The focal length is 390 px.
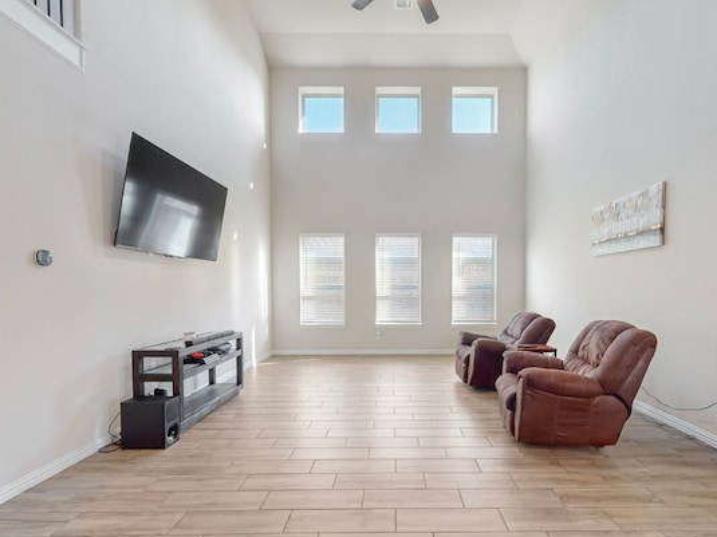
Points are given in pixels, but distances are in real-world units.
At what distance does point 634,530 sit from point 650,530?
86mm

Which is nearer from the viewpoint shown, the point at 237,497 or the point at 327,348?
the point at 237,497

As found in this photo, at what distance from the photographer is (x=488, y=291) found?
281 inches

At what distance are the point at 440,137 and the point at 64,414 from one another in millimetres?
6571

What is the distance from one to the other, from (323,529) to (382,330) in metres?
5.11

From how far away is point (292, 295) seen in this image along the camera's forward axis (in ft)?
23.8

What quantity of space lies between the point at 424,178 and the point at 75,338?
578 cm

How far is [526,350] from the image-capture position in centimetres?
435

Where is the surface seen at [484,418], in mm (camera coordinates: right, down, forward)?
(1218, 1443, 3697)

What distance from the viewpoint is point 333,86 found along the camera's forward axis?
23.7ft

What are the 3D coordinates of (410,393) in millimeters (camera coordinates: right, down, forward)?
(630, 1481, 4613)

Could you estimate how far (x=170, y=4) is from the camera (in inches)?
162

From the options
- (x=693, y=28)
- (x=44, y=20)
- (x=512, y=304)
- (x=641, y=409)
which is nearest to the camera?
(x=44, y=20)

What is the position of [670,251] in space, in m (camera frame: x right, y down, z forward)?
(2.81, -0.16, 3.40)

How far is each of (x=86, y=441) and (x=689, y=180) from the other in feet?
17.2

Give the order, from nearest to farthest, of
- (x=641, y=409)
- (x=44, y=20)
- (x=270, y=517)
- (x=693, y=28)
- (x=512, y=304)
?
(x=270, y=517)
(x=44, y=20)
(x=693, y=28)
(x=641, y=409)
(x=512, y=304)

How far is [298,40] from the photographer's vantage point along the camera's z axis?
22.2 feet

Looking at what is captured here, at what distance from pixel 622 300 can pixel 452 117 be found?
452cm

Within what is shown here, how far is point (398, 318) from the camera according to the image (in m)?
7.18

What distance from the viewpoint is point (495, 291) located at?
710 centimetres

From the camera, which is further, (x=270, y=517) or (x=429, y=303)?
(x=429, y=303)

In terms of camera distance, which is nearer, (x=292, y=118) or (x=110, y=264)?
(x=110, y=264)

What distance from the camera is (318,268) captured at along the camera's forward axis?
23.9 feet
